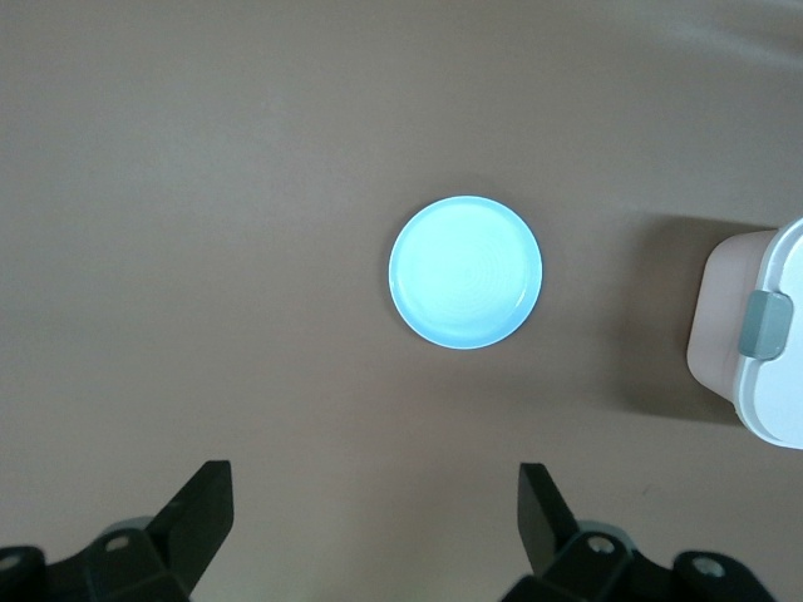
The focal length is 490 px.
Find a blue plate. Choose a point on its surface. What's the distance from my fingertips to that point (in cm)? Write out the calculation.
Where the fingertips would meet: pixel (374, 490), depth ≈ 16.4 cm
Blue plate: pixel (464, 271), depth ≈ 59.8 cm
Forward = object depth − fingertip depth = 59.8 − 16.4 = 43.4 cm
Right of the fingertips ≈ 8.3 cm
Down from the fingertips ≈ -10.5 cm
Total distance = √(forward² + right² + down²) = √(43.4² + 8.3² + (-10.5)²) = 45.4 cm
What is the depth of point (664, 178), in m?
0.592
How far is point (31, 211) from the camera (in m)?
0.587
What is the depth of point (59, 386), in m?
0.616
